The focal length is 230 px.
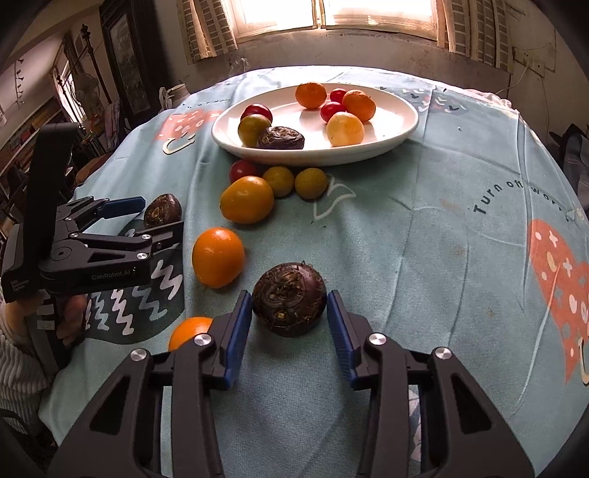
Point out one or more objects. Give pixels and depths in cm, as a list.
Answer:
- plate (401,121): 22.7 cm

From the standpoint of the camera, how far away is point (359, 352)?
7.2 cm

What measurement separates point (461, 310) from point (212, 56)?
4.423 feet

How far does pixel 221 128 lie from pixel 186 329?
0.246 metres

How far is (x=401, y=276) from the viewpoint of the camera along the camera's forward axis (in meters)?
0.127

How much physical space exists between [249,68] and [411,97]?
3.425 feet

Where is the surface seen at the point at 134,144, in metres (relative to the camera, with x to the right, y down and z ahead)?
(-0.322, -0.194, 0.349)

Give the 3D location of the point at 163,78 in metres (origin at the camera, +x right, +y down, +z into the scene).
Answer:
(-0.910, -1.144, 1.105)

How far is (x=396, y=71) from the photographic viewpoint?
0.739 meters

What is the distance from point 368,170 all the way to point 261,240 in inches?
4.56

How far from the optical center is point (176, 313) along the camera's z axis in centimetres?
13.7

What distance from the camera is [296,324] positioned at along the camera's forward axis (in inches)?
4.38

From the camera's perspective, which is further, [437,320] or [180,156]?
[180,156]

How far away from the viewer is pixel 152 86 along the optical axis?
1.063 m

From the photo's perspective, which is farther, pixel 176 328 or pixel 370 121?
pixel 370 121

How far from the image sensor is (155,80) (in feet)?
3.478

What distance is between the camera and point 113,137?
4.351ft

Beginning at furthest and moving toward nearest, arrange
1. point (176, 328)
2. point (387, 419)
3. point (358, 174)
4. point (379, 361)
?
point (358, 174) > point (176, 328) > point (379, 361) > point (387, 419)
